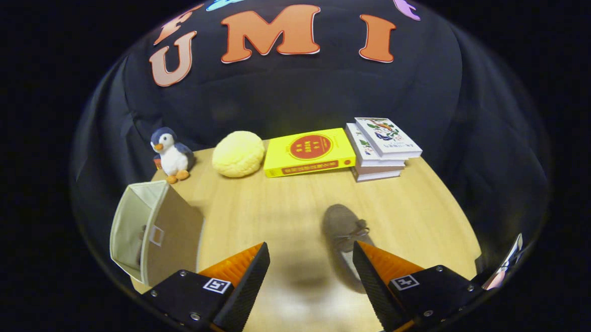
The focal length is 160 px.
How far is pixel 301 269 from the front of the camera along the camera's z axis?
263mm

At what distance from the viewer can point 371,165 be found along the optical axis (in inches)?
17.07

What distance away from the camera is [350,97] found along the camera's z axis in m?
0.589

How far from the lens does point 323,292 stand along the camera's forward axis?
0.702 feet

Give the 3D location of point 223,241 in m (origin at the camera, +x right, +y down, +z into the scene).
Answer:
(-0.175, 0.198, 0.325)

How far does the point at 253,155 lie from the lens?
0.459 metres

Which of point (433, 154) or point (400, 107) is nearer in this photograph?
point (400, 107)

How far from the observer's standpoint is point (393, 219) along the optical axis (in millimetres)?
335

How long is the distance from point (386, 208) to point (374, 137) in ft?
0.820

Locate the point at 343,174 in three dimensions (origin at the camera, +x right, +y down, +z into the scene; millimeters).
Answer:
(143, 29, 480)

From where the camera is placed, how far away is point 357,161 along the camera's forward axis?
1.498 feet

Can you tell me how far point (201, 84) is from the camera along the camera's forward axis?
54.4 cm

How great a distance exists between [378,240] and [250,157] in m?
0.408

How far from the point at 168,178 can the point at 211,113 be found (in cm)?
36.9

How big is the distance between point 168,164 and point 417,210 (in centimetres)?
81.1

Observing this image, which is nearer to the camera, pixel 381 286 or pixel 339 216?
pixel 381 286

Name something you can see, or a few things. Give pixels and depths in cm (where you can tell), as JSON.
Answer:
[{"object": "yellow book", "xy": [308, 152], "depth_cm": 48.7}, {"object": "yellow round cushion", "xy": [238, 153], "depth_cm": 44.0}, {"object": "wooden table", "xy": [421, 212], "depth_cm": 33.1}, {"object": "beige fabric storage box", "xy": [154, 232]}, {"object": "grey-brown shoe", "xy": [343, 232], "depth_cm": 26.1}, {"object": "penguin plush", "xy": [171, 154], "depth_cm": 46.5}]

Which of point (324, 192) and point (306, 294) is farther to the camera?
point (324, 192)
